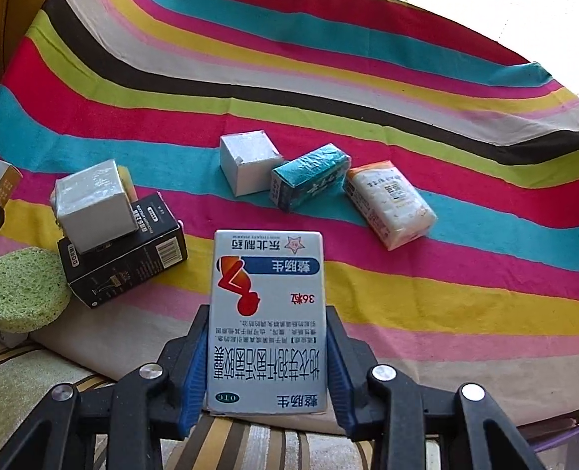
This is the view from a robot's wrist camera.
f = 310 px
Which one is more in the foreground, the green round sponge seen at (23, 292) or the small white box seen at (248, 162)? The green round sponge.
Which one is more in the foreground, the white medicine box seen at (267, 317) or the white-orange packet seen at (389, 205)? The white medicine box.
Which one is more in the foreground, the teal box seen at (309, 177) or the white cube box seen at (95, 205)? The white cube box.
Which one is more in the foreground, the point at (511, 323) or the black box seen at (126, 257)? The black box seen at (126, 257).
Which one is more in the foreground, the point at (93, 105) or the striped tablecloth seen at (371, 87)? The point at (93, 105).
